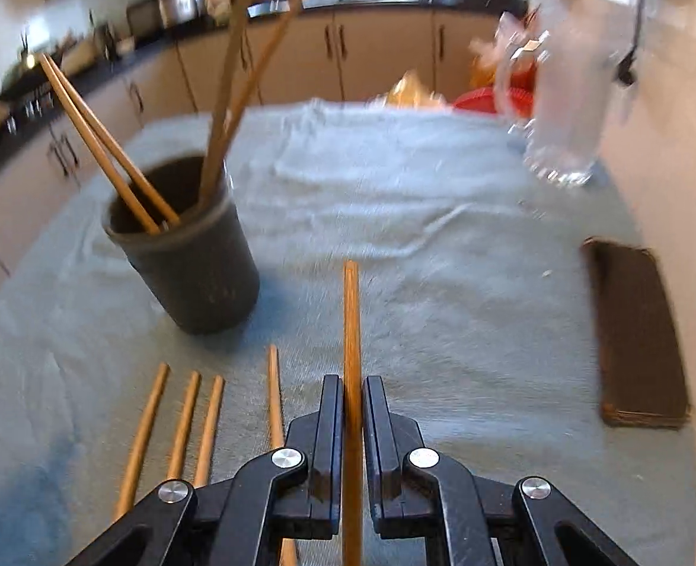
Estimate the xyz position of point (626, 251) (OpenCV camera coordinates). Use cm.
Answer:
(23.7, -2.8, 24.3)

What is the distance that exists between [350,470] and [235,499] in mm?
51

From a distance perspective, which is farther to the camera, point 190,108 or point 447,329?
point 190,108

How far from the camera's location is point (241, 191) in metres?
0.351

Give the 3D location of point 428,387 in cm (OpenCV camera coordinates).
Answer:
(4.7, 6.1, 20.3)

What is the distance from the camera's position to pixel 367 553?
145 mm

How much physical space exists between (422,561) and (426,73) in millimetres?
1422

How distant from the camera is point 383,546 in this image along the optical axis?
0.482 ft

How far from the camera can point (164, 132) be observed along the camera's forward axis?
0.500 metres

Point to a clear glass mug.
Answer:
(567, 120)

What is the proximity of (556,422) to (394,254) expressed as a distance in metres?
0.166

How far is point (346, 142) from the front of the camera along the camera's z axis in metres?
0.396

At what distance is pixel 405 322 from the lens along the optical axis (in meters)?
0.235

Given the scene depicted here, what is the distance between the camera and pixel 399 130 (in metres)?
0.409

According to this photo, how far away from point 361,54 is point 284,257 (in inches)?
48.66

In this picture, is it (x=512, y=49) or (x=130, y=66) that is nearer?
(x=512, y=49)

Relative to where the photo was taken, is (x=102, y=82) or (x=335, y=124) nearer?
(x=335, y=124)

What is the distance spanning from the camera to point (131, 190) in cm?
19.8
